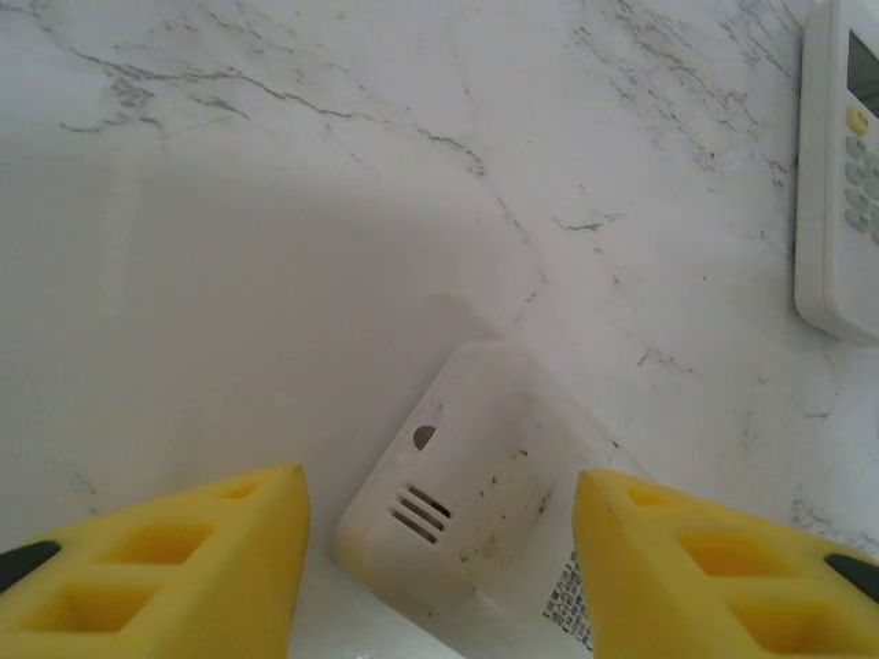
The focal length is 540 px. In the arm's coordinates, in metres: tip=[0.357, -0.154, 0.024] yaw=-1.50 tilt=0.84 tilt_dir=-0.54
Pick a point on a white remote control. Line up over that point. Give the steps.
White remote control: pixel (838, 186)
Spot straight below the gripper: (443, 494)
Error right in the image ≈ 0.159 m
Error up in the image ≈ 0.093 m
Image right, in the arm's axes = (cos(yaw), sin(yaw)) = (cos(-1.50), sin(-1.50)) = (0.071, -0.997)
Image up, in the arm's axes = (-sin(yaw), cos(yaw)) = (0.997, 0.071)
Move = error right * image right + error up * image up = 0.159 * (0.071, -0.997) + 0.093 * (0.997, 0.071) = (0.104, -0.152) m
Goal = tip + move = (0.357, -0.154) + (0.104, -0.152) = (0.461, -0.306) m
Length of the move = sqrt(0.104^2 + (-0.152)^2) = 0.184 m
Lined up to begin with (within 0.02 m)? 0.184 >= 0.02, so no
